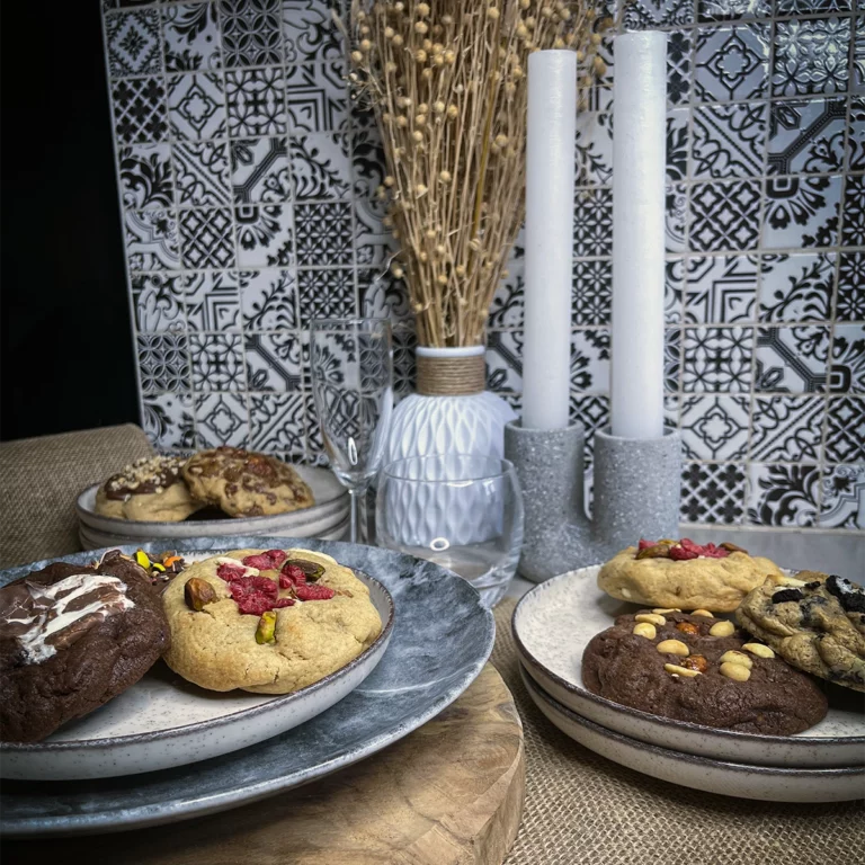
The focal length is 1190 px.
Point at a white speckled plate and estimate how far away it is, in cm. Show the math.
Pixel: (272, 524)
Edges: (85, 528), (348, 506)
Size in the image = sqrt((348 - 85)^2 + (528 - 506)^2) = 264 px
Physical size: about 13.7 cm
Distance from the camera = focal length * physical size / size in the image = 1190 * 13.7 / 264 = 61.8 cm
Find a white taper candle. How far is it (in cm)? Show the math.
Pixel: (638, 233)
Edges: (638, 436), (641, 34)
Size in the image = sqrt((641 - 638)^2 + (436 - 34)^2) = 402 px
Physical size: about 19.6 cm
Distance from the camera = focal length * physical size / size in the image = 1190 * 19.6 / 402 = 58.0 cm
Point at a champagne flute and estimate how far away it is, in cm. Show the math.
Pixel: (353, 398)
Edges: (348, 319), (355, 542)
Size in the image = sqrt((355 - 348)^2 + (542 - 319)^2) = 223 px
Physical size: about 11.6 cm
Distance from the camera = focal length * physical size / size in the image = 1190 * 11.6 / 223 = 61.9 cm
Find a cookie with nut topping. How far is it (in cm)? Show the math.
Pixel: (699, 674)
Edges: (587, 647), (826, 707)
Size in the image = sqrt((826 - 587)^2 + (707 - 647)^2) = 246 px
Physical size: about 9.5 cm
Distance from the camera = focal length * physical size / size in the image = 1190 * 9.5 / 246 = 46.0 cm
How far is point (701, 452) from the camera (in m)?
0.709
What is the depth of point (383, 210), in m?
0.724
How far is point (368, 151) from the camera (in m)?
0.720
